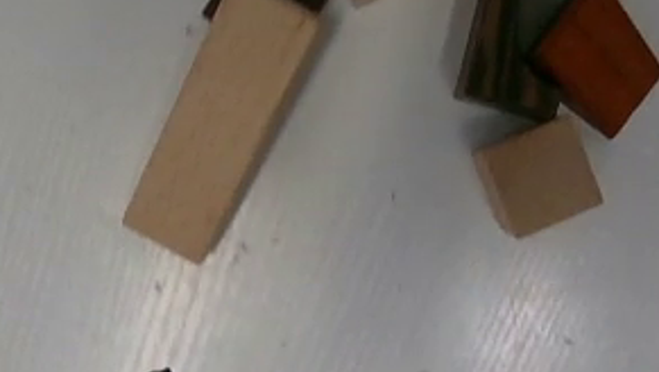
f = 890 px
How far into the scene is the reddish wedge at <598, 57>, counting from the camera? approx. 272mm
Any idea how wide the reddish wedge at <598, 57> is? approx. 30mm
